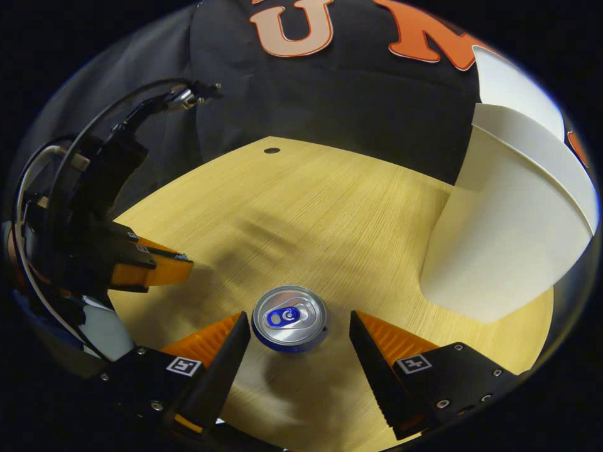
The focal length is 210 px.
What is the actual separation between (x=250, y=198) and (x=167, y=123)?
53.5cm

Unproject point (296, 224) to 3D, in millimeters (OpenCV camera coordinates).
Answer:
(-7, -3, 320)

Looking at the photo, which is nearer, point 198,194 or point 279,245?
point 279,245

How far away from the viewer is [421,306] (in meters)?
0.19

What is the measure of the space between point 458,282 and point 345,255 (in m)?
0.16

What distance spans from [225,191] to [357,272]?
0.32 meters

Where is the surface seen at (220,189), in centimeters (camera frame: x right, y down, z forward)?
(-17.7, -9.3, 41.0)

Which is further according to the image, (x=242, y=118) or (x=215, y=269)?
(x=242, y=118)

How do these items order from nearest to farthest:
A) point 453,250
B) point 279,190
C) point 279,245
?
point 453,250 → point 279,245 → point 279,190

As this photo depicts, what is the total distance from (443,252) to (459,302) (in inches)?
3.14

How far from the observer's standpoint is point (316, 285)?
22.9 cm

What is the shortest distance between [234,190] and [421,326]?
16.61 inches

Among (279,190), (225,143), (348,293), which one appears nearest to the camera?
(348,293)

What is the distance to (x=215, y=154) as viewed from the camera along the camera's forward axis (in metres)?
0.70

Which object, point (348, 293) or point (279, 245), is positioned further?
point (279, 245)

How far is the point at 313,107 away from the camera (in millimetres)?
482

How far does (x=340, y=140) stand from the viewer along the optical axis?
1.762 ft

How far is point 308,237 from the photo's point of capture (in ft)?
0.97

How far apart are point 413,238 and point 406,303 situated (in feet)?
0.41

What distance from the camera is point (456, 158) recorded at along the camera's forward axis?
0.35 m

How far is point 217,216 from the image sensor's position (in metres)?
0.34

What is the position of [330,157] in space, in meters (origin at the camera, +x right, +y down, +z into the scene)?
(0.079, -0.207, 0.507)

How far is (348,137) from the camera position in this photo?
51.5 cm
